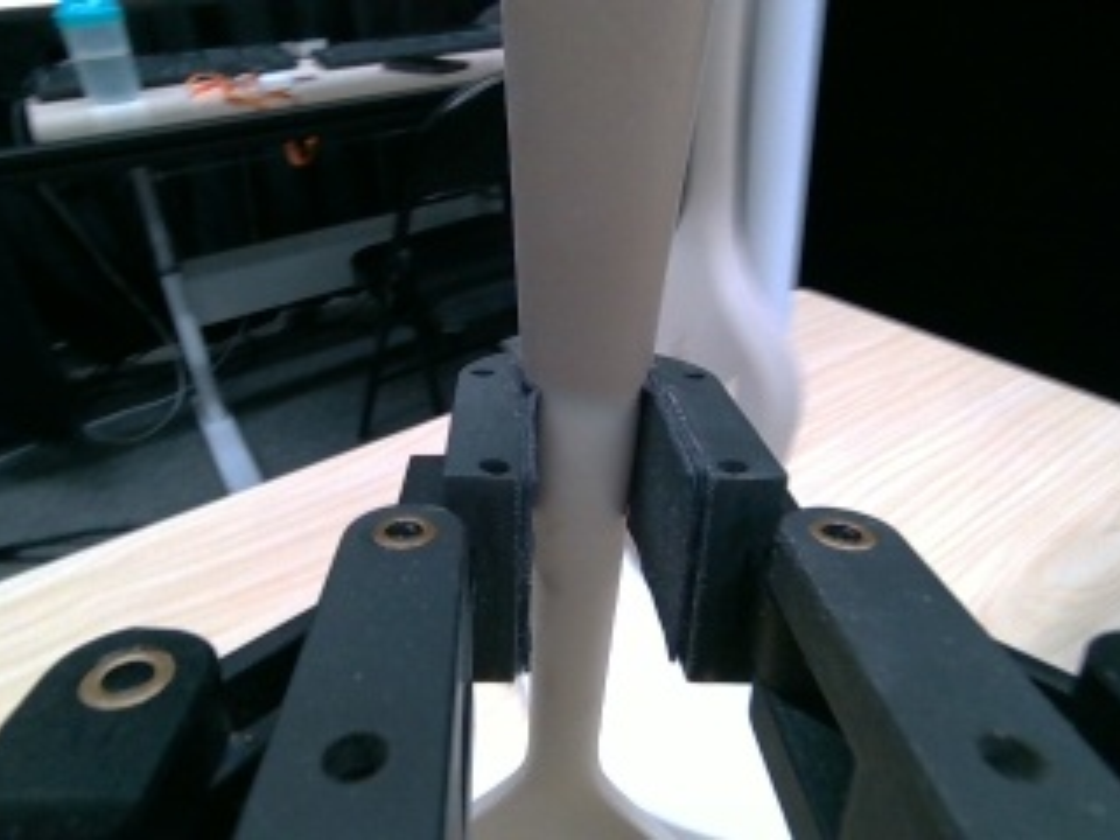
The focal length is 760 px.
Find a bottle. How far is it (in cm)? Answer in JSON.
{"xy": [103, 50], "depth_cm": 115.6}
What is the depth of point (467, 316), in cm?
124.0
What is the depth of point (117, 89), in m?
1.208
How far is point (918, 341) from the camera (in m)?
0.629
